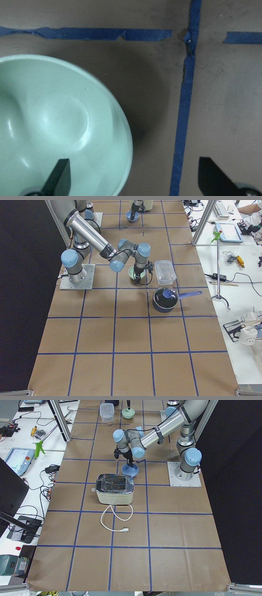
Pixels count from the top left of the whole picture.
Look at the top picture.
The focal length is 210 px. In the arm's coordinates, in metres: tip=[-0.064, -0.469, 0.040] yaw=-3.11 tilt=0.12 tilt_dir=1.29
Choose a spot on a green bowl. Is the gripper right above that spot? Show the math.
Green bowl: pixel (40, 128)
Going straight down, the gripper lands at: (132, 137)
Error right in the image ≈ -0.088 m
Error up in the image ≈ 0.011 m
Image right, in the arm's axes = (cos(yaw), sin(yaw)) = (cos(-3.11), sin(-3.11)) = (-1.000, -0.032)
Image up, in the arm's axes = (-sin(yaw), cos(yaw)) = (0.032, -1.000)
Move = error right × image right + error up × image up = -0.088 × (-1.000, -0.032) + 0.011 × (0.032, -1.000) = (0.088, -0.008) m
Target = tip + move = (-0.064, -0.469) + (0.088, -0.008) = (0.024, -0.477) m
Length of the move = √(0.088² + (-0.008)²) = 0.088 m
Lined up (within 0.02 m)? 0.088 ≥ 0.02, so no
